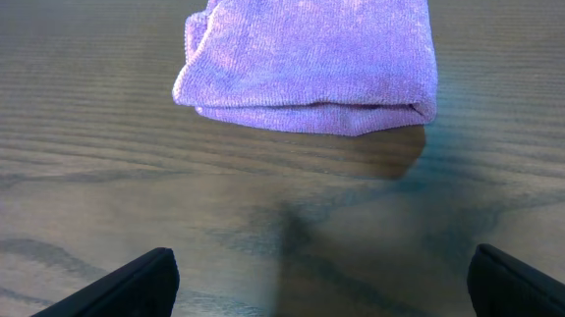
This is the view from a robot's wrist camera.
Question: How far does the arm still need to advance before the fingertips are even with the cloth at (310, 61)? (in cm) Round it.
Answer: approx. 11 centimeters

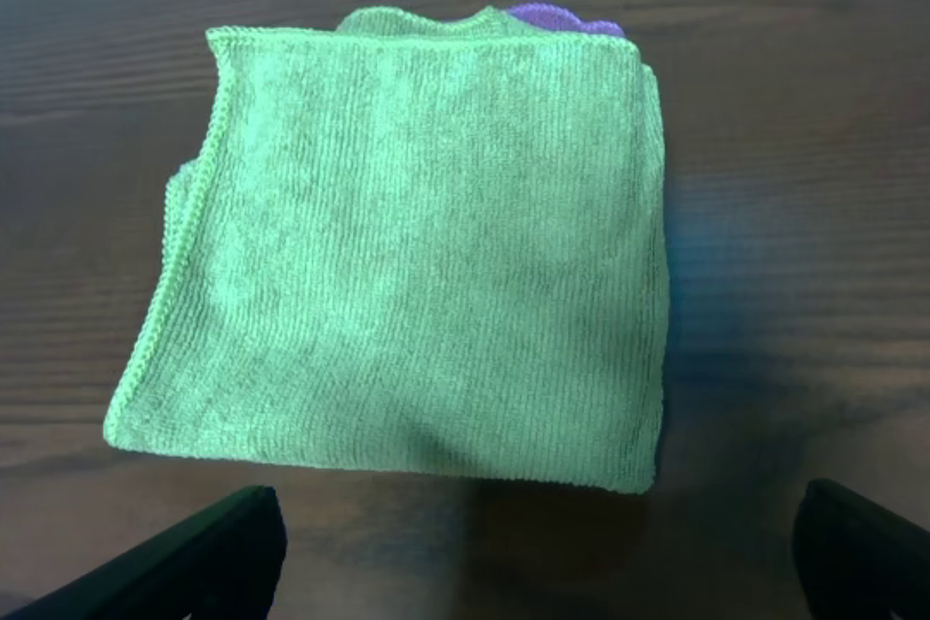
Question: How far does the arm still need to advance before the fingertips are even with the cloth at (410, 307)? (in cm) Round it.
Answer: approx. 7 centimeters

